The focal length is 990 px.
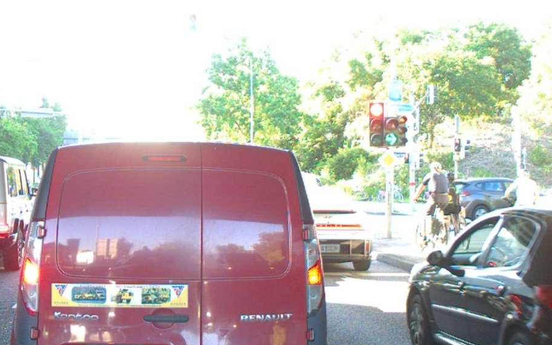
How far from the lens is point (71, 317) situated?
4.98 meters

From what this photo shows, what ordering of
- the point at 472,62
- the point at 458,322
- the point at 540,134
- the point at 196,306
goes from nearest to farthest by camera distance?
the point at 196,306 → the point at 458,322 → the point at 540,134 → the point at 472,62

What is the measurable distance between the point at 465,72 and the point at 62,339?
6836 centimetres

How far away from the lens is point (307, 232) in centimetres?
518

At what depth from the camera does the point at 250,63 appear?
73.4 metres

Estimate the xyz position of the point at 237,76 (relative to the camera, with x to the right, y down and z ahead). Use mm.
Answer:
(-2820, -6708, 72213)

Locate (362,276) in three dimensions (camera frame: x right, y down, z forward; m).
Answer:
(1.48, 1.72, 17.23)

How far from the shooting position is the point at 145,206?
5023 mm

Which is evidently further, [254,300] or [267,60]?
[267,60]

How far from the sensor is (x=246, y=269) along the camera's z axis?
16.7 feet

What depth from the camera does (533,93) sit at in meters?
55.2

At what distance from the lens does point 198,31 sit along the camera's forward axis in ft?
86.4

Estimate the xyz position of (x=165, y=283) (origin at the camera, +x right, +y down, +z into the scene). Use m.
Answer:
(-0.56, 0.55, 5.04)

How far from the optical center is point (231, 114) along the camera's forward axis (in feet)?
243

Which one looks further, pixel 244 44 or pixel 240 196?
pixel 244 44

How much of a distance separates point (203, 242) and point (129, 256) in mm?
386

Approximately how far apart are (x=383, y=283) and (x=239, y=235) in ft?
36.8

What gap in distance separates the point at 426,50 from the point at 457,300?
6318cm

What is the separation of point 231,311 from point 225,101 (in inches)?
2706

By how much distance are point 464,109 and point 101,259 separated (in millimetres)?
68143

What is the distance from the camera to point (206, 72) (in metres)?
76.4

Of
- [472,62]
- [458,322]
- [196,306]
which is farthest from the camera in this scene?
[472,62]

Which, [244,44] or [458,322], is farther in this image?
[244,44]
